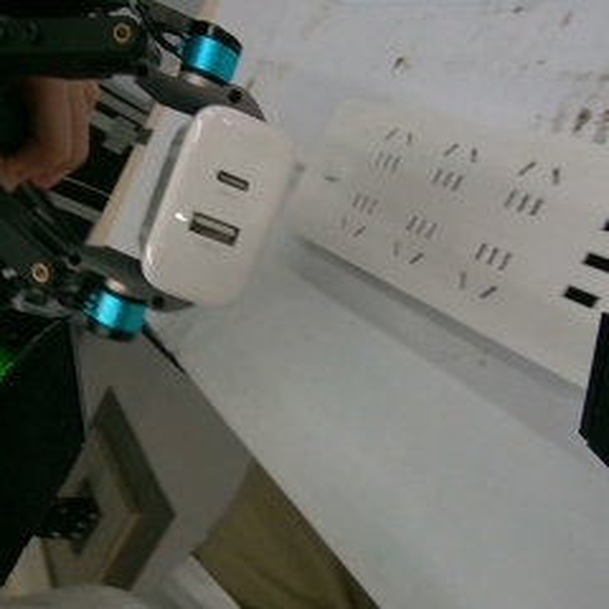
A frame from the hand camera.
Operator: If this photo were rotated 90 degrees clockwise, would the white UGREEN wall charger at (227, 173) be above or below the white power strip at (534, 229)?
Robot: above
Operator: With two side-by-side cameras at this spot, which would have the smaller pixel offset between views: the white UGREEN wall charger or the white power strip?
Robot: the white power strip
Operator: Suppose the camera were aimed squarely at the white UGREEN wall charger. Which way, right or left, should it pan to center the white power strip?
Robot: right
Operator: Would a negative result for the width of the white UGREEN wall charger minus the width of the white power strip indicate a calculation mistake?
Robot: no
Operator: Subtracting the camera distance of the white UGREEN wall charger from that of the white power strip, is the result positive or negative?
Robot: positive
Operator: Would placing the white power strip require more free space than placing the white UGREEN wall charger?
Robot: yes
